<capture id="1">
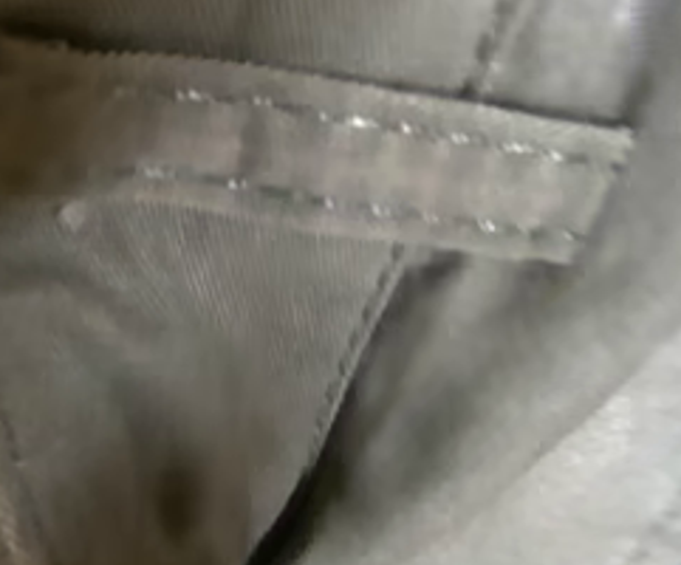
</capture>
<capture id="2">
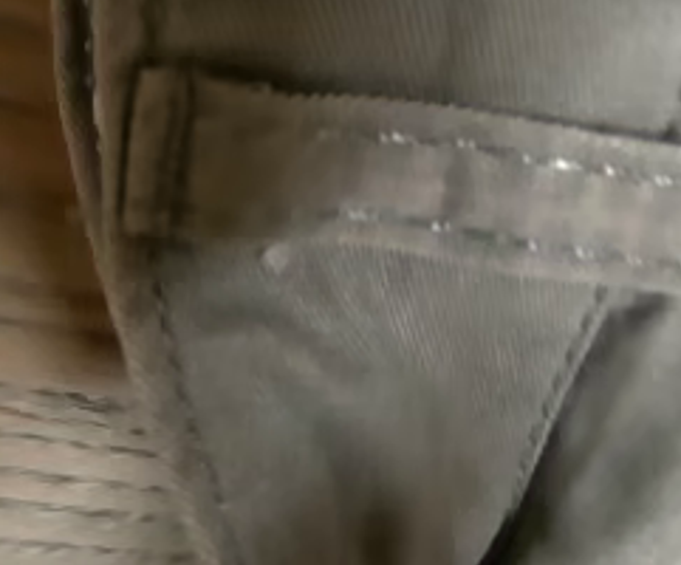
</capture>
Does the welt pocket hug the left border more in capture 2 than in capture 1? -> no
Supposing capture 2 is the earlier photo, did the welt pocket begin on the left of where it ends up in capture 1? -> no
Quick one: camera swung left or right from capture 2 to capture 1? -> right
